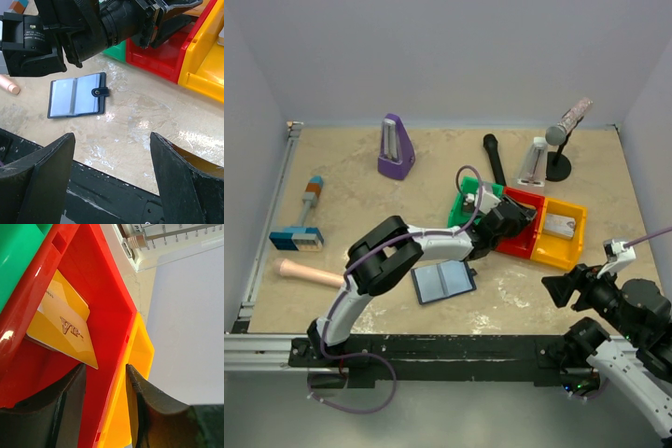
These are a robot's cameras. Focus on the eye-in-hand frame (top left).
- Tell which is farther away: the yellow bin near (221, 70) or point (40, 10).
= yellow bin near (221, 70)
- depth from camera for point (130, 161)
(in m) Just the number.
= 0.358
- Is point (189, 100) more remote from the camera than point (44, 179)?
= Yes.
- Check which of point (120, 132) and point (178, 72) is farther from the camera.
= point (120, 132)
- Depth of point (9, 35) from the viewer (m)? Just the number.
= 0.227
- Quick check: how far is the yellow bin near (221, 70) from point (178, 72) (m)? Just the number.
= 0.081
